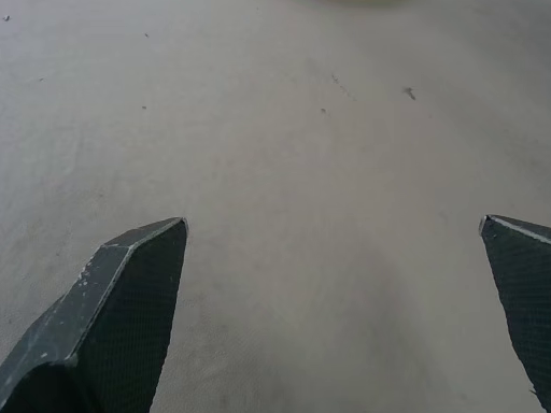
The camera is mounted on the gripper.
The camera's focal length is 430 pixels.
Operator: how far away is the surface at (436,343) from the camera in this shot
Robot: 5 inches.
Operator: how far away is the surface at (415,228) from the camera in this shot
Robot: 6 inches.
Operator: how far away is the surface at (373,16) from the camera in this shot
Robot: 9 inches.
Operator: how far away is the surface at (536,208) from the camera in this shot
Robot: 7 inches.
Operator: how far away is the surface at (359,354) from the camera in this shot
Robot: 5 inches.
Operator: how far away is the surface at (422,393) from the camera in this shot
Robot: 5 inches.
